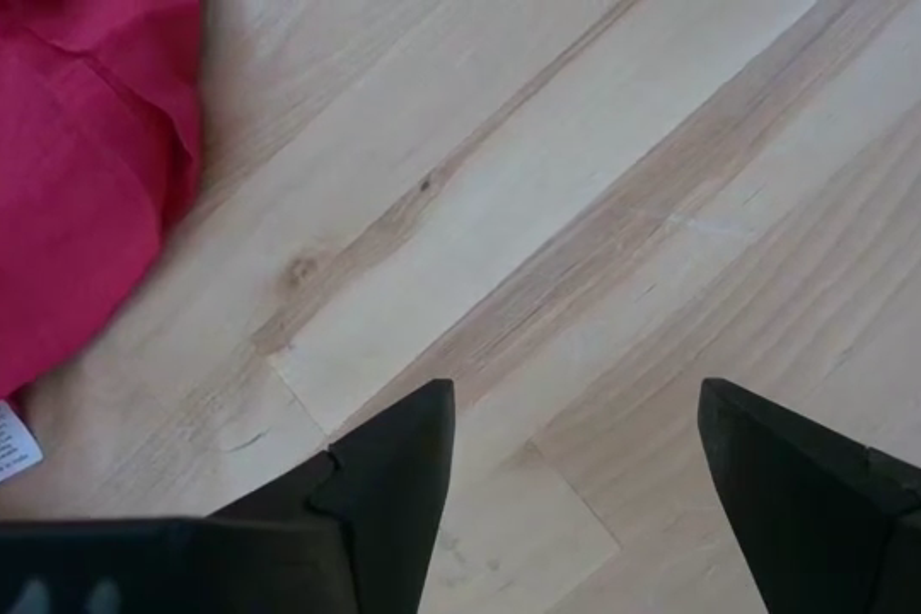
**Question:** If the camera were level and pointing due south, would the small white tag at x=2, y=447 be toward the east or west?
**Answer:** east

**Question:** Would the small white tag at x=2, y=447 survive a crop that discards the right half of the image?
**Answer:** yes

